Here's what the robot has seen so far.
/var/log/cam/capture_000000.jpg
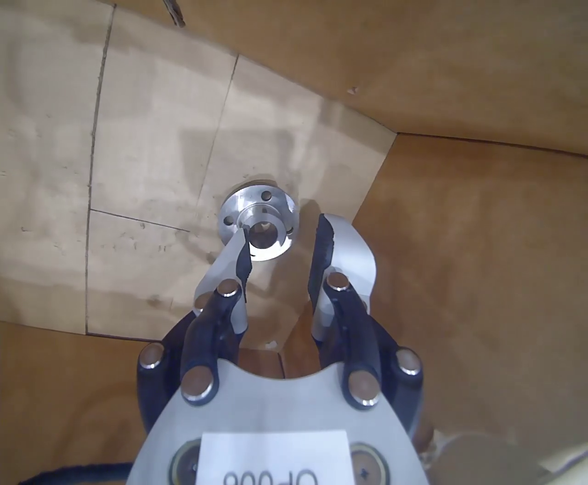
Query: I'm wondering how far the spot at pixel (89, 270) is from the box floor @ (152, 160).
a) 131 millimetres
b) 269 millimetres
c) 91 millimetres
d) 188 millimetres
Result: c
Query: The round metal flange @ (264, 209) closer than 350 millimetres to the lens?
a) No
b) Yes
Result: b
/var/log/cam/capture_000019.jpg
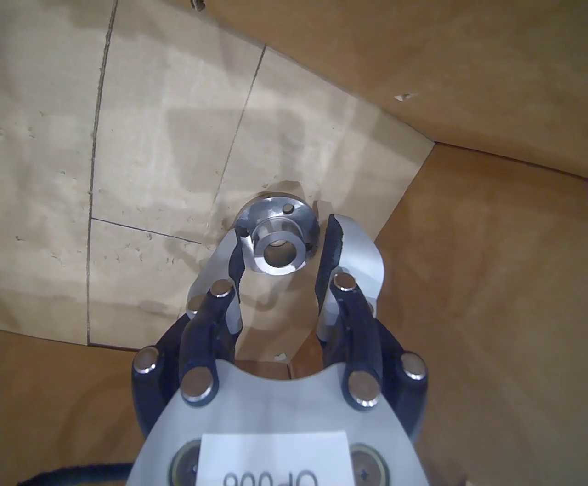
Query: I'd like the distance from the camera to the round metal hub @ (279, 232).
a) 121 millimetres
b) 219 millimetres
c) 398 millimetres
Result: a
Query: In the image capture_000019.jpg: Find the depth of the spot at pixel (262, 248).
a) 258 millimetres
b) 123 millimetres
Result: b
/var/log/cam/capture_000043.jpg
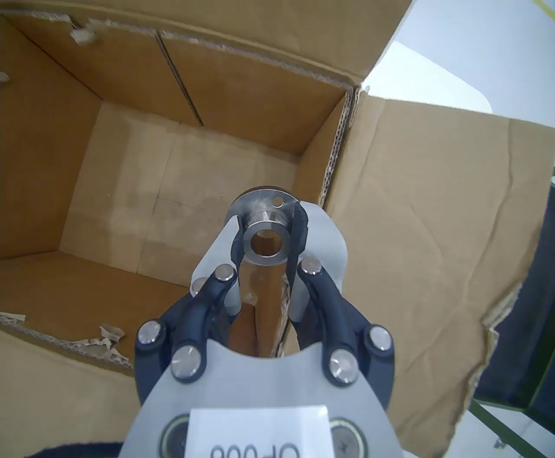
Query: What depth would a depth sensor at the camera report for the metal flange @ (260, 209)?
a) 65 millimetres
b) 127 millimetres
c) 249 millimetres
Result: b
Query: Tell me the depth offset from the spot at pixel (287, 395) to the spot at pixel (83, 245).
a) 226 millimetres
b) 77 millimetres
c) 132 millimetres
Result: a
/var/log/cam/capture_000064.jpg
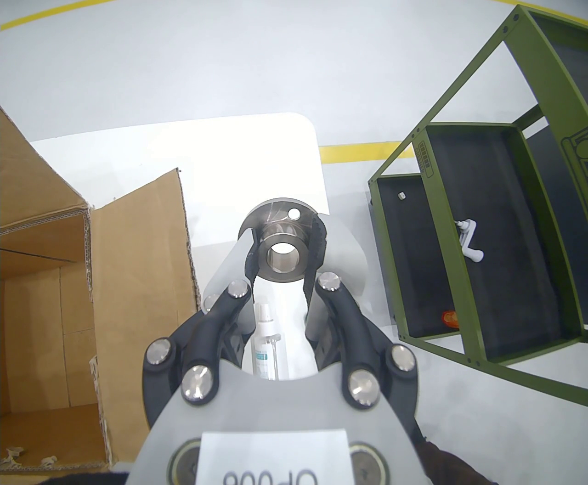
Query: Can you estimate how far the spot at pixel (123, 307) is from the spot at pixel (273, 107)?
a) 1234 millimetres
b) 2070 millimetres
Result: a
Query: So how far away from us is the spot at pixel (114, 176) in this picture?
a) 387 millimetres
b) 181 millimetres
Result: a
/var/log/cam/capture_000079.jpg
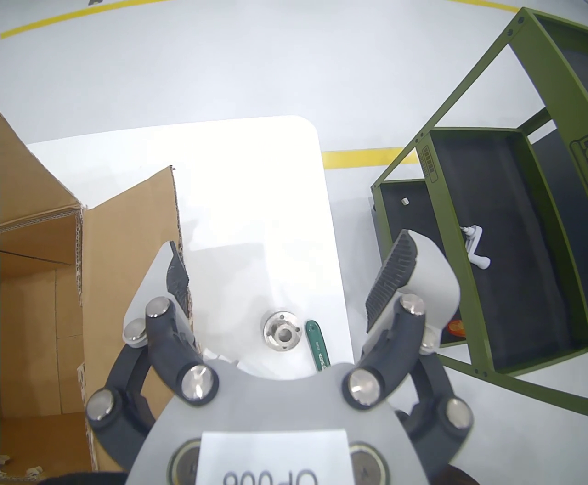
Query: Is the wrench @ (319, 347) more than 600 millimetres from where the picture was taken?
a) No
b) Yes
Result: a
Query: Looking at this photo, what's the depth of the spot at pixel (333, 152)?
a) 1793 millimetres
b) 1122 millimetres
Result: b
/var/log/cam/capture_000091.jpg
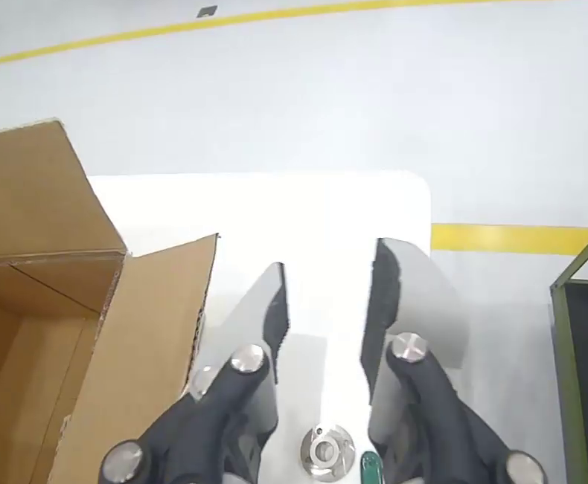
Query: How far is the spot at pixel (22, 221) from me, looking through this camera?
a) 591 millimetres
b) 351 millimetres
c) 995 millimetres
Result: b
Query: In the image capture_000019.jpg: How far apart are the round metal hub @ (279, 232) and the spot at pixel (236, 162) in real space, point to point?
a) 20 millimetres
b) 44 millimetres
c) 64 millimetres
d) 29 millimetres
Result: b
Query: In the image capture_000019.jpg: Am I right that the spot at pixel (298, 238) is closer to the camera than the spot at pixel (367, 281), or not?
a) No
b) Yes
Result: a
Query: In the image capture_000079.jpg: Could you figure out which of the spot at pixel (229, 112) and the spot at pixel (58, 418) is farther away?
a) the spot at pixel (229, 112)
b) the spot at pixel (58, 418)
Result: a
